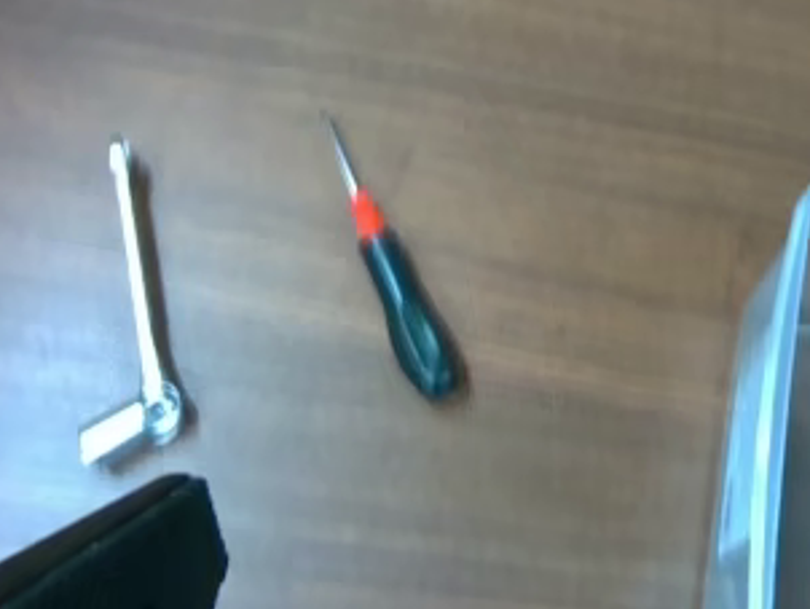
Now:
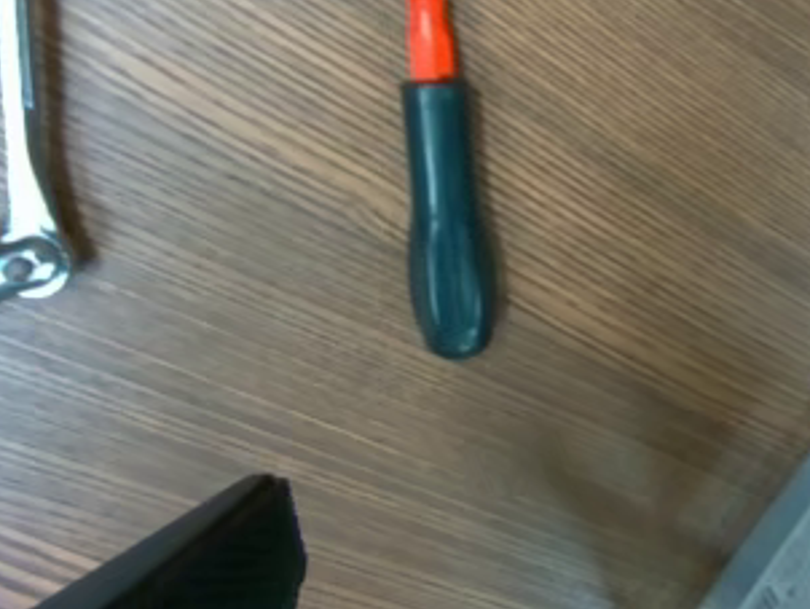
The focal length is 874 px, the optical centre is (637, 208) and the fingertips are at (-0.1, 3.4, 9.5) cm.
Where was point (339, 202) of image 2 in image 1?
[343, 334]
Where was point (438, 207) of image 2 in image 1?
[396, 288]
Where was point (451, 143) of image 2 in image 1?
[397, 263]
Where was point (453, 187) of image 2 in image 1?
[403, 282]
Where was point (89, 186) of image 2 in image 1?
[188, 365]
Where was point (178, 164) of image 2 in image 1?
[240, 339]
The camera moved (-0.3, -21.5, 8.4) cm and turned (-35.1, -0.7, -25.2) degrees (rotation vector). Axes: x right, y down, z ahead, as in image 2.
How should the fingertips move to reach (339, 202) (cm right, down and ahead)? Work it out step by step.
Match in image 1: (343, 334)
Lens distortion: small
With the camera's turn undone = (343, 334) rotated by (35.1, 0.7, 25.2) degrees = (411, -384)
Shift in y = -384 − 202 = -586 px
Pixels from centre = -384 − 208 = -592 px
Depth = (focal length × move down − pixels from centre × move ahead) / shift = (874 × (-21.5) − (-592) × 8.4) / (-586) = (-18791 − (-4972.8)) / (-586) = -13818.2 / (-586) = 23.6 cm
Right of the camera = (x − centre x) × depth / focal length = (339 − 637) × 23.6 / 874 = -8.0 cm
Down from the camera = (y − centre y) × depth / focal length = (202 − 208) × 23.6 / 874 = -0.2 cm
Offset = (right, down, depth) − fingertips = (-8.0, -0.2, 23.6) − (-0.1, 3.4, 9.5) = (-7.9, -3.6, 14.1) cm
Between the fingers? no
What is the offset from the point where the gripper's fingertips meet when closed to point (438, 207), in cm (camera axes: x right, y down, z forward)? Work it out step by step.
Match in image 1: (396, 288)
Lens distortion: small
With the camera's turn undone = (396, 288) rotated by (35.1, 0.7, 25.2) degrees = (484, -414)
Shift in y = -414 − 207 = -621 px
Pixels from centre = -414 − 208 = -622 px
Depth = (focal length × move down − pixels from centre × move ahead) / shift = (874 × (-21.5) − (-622) × 8.4) / (-621) = (-18791 − (-5224.8)) / (-621) = -13566.2 / (-621) = 21.8 cm
Right of the camera = (x − centre x) × depth / focal length = (438 − 637) × 21.8 / 874 = -5.0 cm
Down from the camera = (y − centre y) × depth / focal length = (207 − 208) × 21.8 / 874 = 0.0 cm
Offset = (right, down, depth) − fingertips = (-5.0, 0.0, 21.8) − (-0.1, 3.4, 9.5) = (-4.9, -3.4, 12.3) cm
Between the fingers? no
